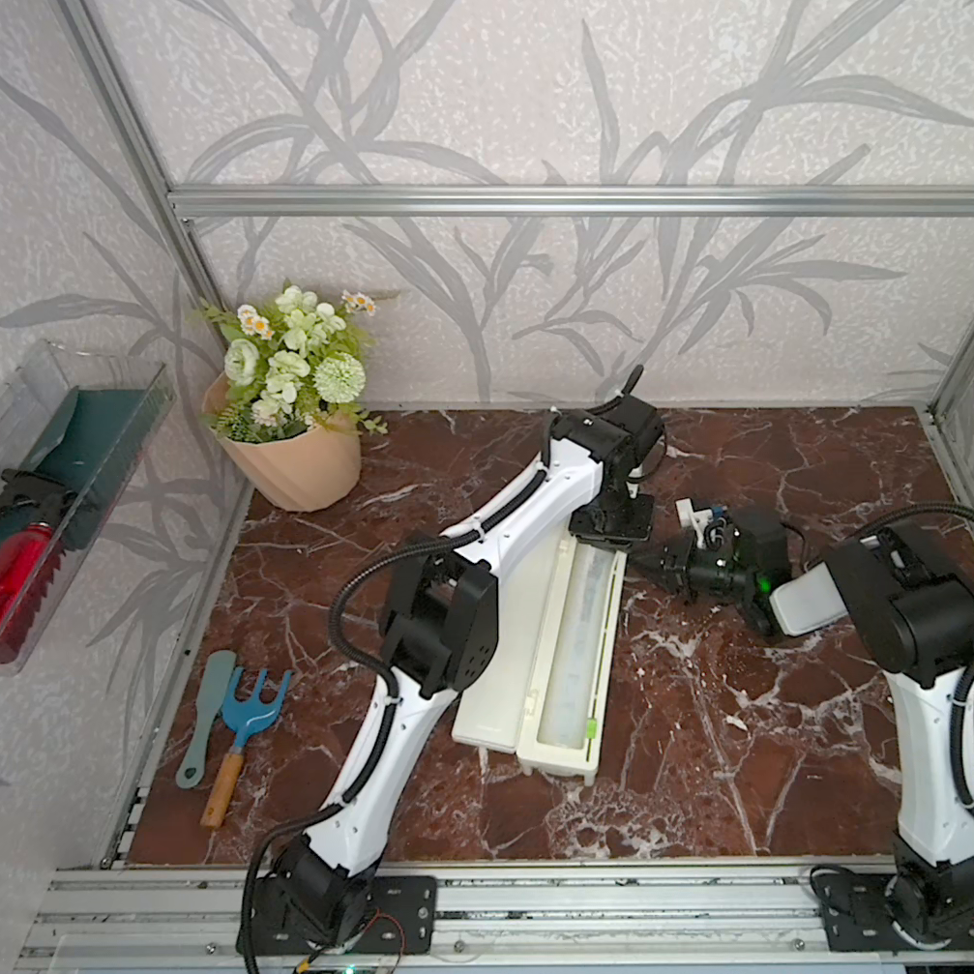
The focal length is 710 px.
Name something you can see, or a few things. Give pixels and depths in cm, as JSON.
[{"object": "white green artificial flowers", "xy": [321, 345], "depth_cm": 88.7}, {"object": "terracotta flower pot", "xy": [323, 462], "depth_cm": 97.1}]
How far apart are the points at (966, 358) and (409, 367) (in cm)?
92.4
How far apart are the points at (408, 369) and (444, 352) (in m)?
0.078
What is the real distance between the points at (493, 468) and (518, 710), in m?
0.440
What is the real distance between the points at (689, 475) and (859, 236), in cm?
43.1
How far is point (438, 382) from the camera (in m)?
1.235
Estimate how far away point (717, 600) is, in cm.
92.8
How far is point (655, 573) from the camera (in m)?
0.943
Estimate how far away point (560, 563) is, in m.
0.947
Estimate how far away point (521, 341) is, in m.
1.173
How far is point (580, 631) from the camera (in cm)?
90.3
